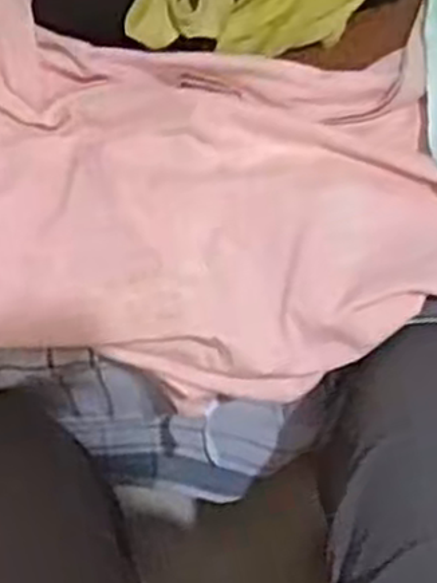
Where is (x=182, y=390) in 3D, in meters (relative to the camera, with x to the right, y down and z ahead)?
(-0.022, 0.061, 0.601)

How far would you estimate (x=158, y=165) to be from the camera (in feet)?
2.01

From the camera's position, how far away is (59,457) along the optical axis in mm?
671

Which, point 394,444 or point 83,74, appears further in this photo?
point 83,74

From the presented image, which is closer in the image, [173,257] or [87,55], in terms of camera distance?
[173,257]

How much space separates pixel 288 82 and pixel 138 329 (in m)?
0.20

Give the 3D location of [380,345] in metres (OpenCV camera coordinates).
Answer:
(0.099, 0.033, 0.600)

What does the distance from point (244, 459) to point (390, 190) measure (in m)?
0.30

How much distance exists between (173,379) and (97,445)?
243 mm

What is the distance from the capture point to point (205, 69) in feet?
2.16

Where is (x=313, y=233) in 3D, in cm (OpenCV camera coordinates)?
(5.8, -3.5, 59.5)

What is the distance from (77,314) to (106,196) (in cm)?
7.7

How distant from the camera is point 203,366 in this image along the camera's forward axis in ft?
1.92

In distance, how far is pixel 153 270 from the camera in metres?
0.59

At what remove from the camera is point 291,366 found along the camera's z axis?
0.58 meters

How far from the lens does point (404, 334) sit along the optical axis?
0.61 metres

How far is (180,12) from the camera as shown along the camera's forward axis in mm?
631

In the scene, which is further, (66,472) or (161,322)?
(66,472)

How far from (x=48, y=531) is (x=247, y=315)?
202mm

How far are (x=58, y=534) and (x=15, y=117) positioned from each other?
278 millimetres

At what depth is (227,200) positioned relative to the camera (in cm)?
60.7
